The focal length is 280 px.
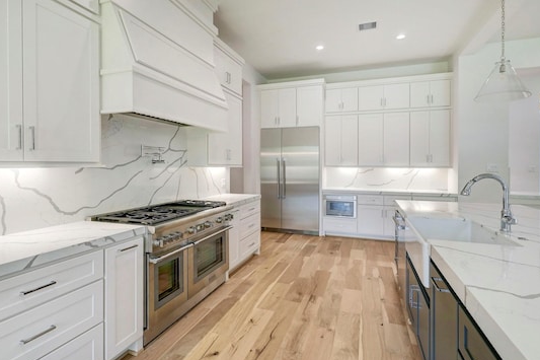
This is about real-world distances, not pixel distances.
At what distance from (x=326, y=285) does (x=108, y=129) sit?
2595 mm

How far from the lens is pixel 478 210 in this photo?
2451 millimetres

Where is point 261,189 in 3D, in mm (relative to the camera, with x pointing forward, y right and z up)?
(5400, -156, -178)

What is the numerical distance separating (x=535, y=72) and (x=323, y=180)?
3.47 metres

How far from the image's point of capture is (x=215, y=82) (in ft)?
9.96

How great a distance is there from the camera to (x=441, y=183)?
16.6 feet

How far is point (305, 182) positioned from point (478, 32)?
3139 millimetres

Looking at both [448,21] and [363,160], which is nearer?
[448,21]

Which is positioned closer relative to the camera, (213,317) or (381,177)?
(213,317)

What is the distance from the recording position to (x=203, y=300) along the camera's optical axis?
2704mm

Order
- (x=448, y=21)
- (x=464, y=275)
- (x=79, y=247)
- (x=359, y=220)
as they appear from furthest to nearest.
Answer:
1. (x=359, y=220)
2. (x=448, y=21)
3. (x=79, y=247)
4. (x=464, y=275)

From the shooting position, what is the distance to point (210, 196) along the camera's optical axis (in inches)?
148

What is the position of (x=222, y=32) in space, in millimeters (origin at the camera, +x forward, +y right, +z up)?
(3934, -658, 2022)

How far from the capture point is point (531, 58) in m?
3.95

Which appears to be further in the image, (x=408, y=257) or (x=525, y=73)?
(x=525, y=73)

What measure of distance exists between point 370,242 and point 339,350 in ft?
10.0

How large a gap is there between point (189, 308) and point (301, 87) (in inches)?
165

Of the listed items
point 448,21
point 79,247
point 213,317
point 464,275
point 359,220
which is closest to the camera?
point 464,275

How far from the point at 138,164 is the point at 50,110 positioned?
965 mm

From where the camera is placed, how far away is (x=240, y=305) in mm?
2627

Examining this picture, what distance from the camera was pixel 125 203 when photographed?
2.47 m

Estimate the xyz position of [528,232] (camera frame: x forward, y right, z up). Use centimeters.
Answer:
(160, 146, -30)

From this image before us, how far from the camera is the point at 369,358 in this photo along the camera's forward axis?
1.91 m
